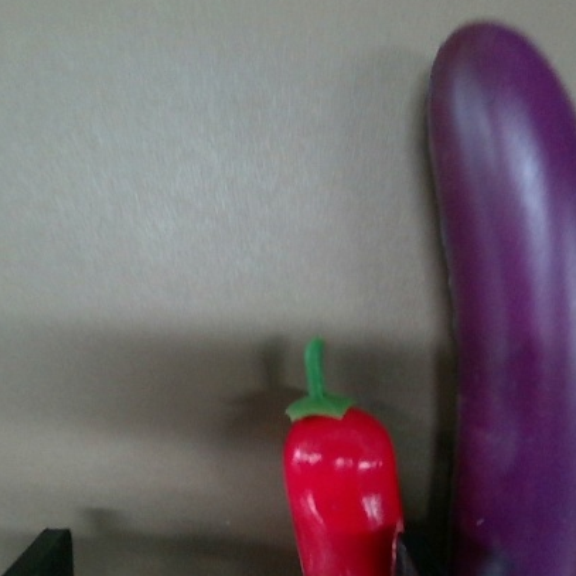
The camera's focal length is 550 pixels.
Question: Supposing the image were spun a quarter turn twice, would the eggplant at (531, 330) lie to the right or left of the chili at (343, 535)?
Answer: left

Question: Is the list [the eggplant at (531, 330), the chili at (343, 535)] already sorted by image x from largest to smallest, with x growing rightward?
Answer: yes

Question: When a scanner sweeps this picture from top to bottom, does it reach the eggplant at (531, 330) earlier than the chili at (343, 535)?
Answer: yes

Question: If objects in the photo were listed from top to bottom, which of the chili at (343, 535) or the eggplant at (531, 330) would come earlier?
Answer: the eggplant

